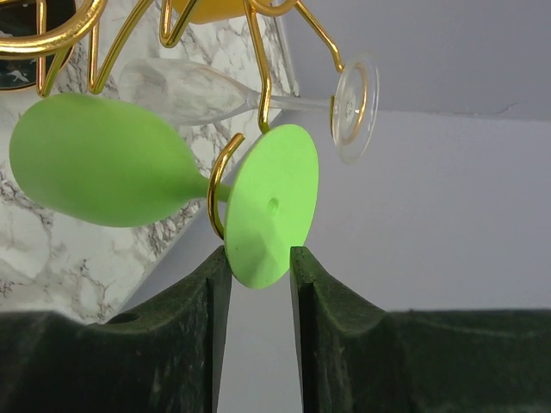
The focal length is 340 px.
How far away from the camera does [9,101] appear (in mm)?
308

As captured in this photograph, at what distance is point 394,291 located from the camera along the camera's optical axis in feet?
1.411

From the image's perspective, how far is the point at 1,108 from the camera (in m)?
0.304

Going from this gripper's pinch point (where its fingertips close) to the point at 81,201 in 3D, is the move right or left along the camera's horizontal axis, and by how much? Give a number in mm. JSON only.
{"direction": "left", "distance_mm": 82}

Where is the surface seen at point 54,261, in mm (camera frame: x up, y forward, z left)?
(-59, 373, 248)

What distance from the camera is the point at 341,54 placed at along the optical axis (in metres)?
0.643

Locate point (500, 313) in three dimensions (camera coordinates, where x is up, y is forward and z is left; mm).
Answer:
(-11, 35, -23)

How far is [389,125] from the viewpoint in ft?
2.139

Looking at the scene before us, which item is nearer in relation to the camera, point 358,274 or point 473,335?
point 473,335

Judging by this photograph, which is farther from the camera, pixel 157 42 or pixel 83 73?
pixel 157 42

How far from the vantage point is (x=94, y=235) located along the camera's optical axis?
0.406 m

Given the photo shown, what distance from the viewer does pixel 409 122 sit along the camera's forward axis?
64.0 cm

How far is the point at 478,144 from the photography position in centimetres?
55.8

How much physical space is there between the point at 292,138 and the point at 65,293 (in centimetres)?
37.3

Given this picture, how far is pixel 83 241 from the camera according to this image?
1.304 feet

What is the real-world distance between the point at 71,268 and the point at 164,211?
0.295 m

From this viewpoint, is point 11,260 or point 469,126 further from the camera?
point 469,126

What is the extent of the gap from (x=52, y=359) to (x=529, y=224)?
0.542 metres

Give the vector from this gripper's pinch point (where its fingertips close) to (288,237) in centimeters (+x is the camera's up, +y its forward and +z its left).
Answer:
(0.3, 2.0, -1.3)

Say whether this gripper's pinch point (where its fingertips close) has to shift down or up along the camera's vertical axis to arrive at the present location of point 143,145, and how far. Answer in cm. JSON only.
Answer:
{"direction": "up", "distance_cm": 4.7}

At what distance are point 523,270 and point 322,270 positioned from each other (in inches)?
16.29

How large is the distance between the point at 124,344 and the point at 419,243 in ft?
1.558

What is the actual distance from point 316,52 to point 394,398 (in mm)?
711

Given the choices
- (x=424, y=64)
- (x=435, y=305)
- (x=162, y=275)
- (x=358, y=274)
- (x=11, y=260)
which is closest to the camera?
(x=11, y=260)

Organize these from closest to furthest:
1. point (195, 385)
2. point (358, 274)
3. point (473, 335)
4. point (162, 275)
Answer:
point (473, 335) → point (195, 385) → point (358, 274) → point (162, 275)

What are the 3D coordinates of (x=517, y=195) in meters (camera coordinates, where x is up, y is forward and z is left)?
(0.017, 0.474, -0.341)

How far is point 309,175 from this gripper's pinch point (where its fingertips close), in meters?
0.048
